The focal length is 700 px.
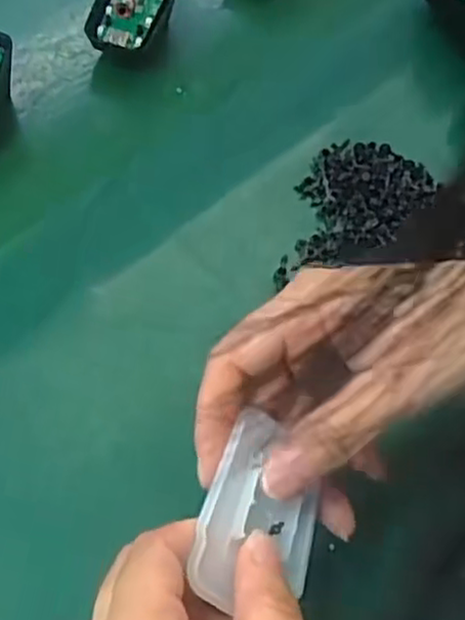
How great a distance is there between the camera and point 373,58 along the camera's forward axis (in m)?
0.513

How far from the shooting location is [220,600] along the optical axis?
0.217 meters

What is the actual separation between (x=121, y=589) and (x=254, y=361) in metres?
0.088

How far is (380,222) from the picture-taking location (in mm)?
385

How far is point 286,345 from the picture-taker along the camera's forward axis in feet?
0.810

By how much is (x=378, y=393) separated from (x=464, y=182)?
259 millimetres

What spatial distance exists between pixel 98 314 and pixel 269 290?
88 mm

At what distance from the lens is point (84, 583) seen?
11.34 inches

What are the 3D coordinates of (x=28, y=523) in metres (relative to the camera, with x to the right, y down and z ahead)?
(-0.086, 0.090, 0.291)

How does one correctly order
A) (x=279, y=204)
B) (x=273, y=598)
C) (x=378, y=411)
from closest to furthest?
(x=273, y=598), (x=378, y=411), (x=279, y=204)

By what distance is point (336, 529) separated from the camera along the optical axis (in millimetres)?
259

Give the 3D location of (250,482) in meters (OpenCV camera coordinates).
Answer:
(0.006, 0.059, 0.242)

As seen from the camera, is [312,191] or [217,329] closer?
[217,329]

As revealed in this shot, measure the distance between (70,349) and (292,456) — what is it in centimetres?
14.1

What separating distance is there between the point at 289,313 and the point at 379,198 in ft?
0.565

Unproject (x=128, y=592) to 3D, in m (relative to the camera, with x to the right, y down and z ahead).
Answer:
(-0.029, 0.079, 0.194)

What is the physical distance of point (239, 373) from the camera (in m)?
0.246

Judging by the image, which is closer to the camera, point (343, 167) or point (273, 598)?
point (273, 598)

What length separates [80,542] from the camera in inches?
11.57

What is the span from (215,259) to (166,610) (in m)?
0.203

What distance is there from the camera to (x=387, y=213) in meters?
0.386

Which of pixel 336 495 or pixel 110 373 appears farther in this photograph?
pixel 110 373

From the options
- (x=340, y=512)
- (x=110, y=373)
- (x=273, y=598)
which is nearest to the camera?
(x=273, y=598)
